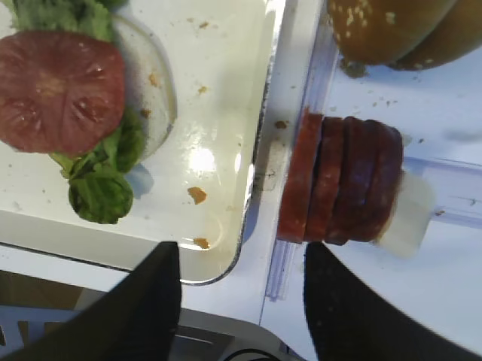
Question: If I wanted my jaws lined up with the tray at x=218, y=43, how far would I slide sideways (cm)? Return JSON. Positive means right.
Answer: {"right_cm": -1.2}

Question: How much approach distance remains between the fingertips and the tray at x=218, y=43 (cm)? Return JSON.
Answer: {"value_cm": 11.1}

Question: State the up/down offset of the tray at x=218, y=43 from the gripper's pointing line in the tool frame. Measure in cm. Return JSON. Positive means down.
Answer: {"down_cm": -5.8}

